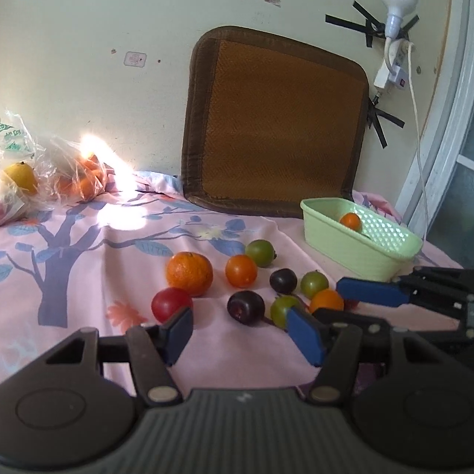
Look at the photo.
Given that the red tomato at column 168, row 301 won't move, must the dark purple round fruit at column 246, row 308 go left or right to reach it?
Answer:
left
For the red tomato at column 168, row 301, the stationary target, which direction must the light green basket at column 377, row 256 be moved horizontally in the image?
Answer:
left
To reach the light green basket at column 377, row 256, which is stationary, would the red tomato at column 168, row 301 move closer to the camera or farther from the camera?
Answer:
farther
